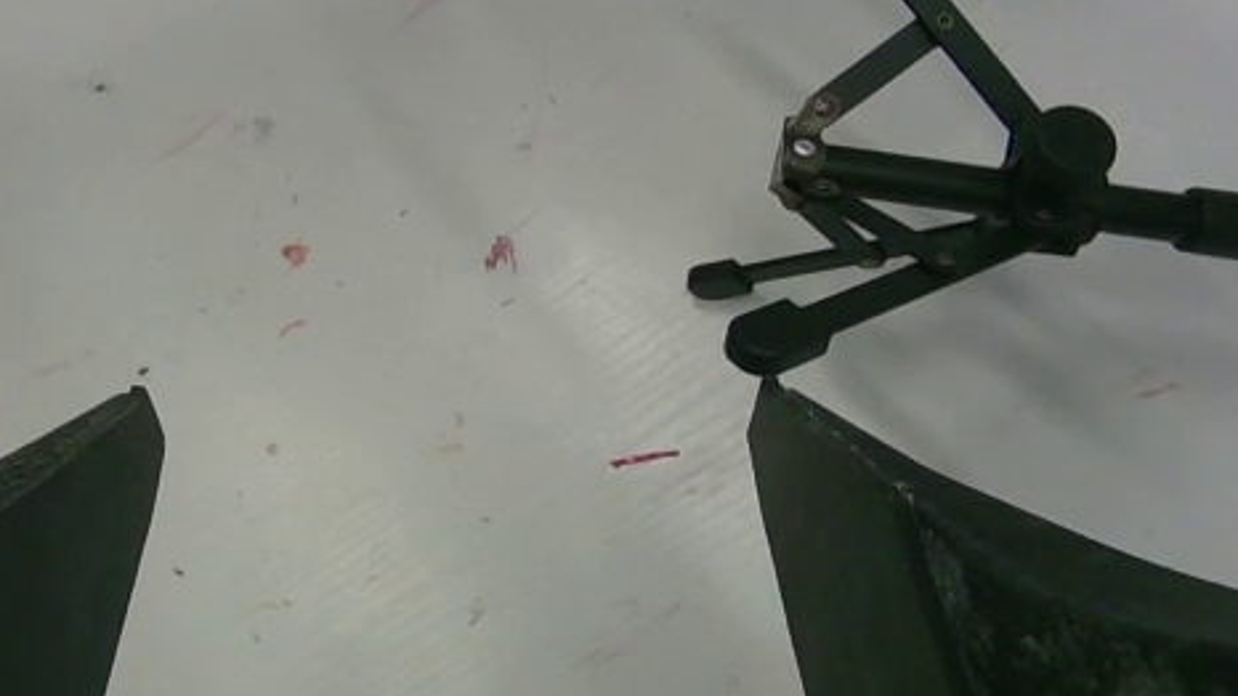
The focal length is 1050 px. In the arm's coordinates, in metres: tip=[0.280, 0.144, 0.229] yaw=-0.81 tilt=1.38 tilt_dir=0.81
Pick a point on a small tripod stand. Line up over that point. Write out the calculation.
Small tripod stand: at (1048, 200)
Going straight down, the gripper lands at: (662, 654)
Gap right in the picture ≈ 0.123 m
Gap up in the picture ≈ 0.096 m
Picture right, in the arm's axes = (cos(yaw), sin(yaw)) = (cos(-0.81), sin(-0.81)) = (0.689, -0.724)
Picture up, in the arm's axes = (-sin(yaw), cos(yaw)) = (0.724, 0.689)
Move = gap right × picture right + gap up × picture up = 0.123 × (0.689, -0.724) + 0.096 × (0.724, 0.689) = (0.154, -0.023) m
New position = tip + move = (0.280, 0.144) + (0.154, -0.023) = (0.434, 0.121) m
Length of the move = √(0.154² + (-0.023)²) = 0.156 m
Lined up before the move (within 0.02 m)? 0.156 ≥ 0.02, so no
